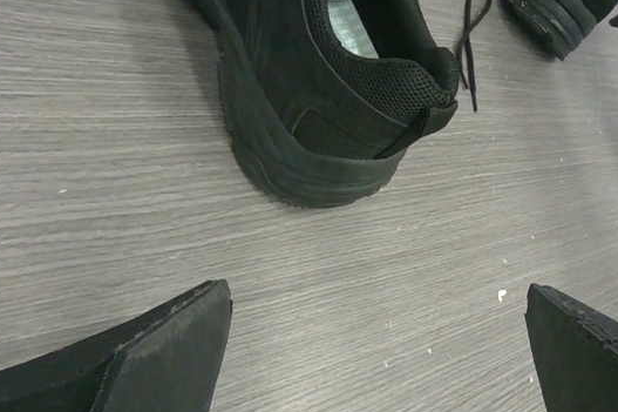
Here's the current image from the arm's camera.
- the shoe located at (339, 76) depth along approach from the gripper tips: 10.2 cm
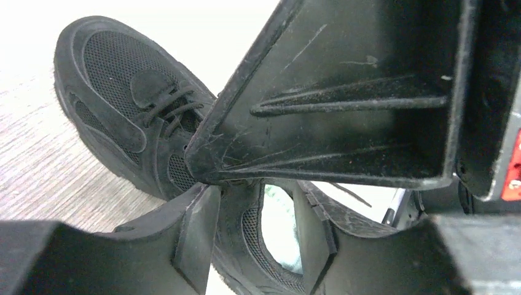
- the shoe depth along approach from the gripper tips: 5.2 cm
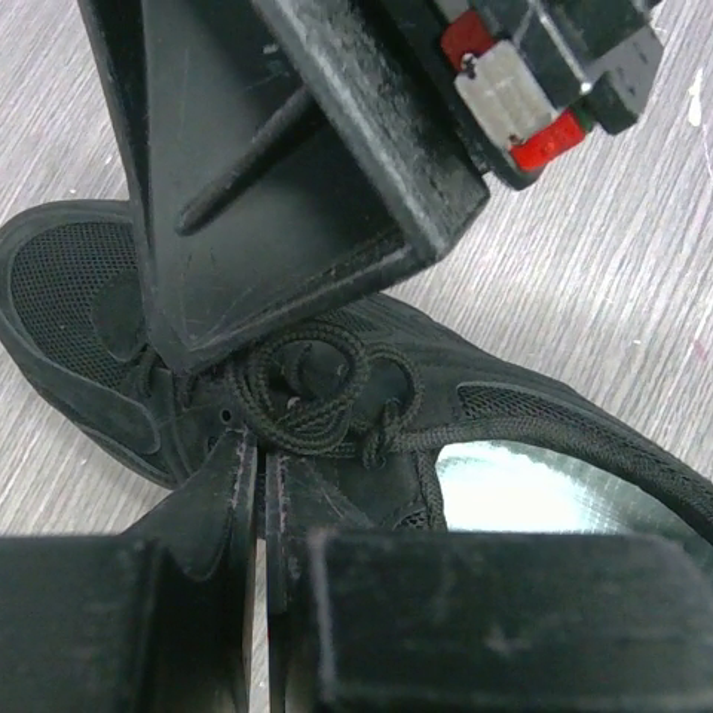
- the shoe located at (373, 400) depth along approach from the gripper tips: 1.3 cm
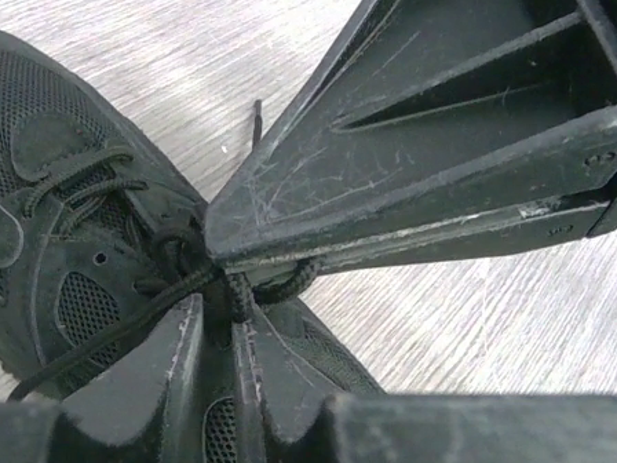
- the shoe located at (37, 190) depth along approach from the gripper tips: 5.2 cm
